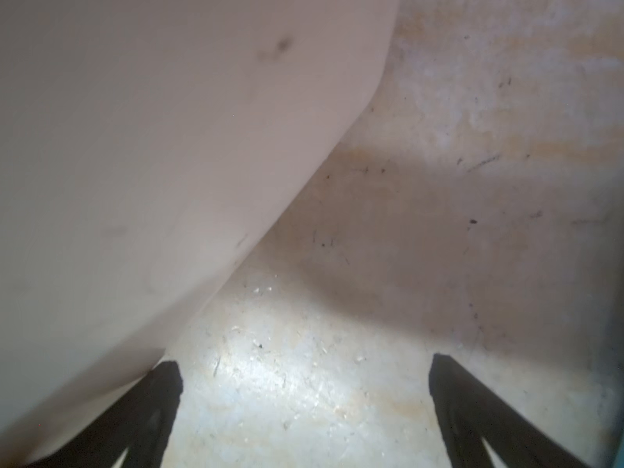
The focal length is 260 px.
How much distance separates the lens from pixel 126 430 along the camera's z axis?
0.066 metres

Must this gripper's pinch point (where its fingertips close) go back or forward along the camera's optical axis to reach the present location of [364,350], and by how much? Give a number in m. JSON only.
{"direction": "forward", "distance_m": 0.053}

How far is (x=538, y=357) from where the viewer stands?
13.6 cm

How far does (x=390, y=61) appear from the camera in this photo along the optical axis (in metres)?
0.151

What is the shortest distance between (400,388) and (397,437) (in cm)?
2.4

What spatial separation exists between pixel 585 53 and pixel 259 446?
0.265 metres

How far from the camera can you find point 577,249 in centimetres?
13.5

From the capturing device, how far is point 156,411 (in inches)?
3.19

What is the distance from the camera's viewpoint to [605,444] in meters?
0.131

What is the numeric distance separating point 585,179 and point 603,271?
43mm

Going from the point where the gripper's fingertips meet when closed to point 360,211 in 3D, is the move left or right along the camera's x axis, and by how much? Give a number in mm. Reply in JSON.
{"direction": "right", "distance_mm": 31}

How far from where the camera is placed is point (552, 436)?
5.30 inches

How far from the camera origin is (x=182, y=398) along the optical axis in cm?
16.5

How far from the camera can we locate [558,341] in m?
0.135

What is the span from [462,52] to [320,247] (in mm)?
126

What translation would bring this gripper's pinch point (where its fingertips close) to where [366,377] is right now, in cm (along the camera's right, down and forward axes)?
(3.3, 2.5, 5.3)

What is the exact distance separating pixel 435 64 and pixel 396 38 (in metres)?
0.026

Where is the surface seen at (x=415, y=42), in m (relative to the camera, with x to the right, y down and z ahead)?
(0.058, -0.100, 0.149)

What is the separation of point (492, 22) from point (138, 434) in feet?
0.747

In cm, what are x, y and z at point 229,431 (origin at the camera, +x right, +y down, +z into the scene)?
(-5.1, 11.3, 16.0)

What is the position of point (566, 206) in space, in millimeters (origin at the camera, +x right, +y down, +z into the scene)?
(126, -13, 136)

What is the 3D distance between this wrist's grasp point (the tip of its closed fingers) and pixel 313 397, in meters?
0.069
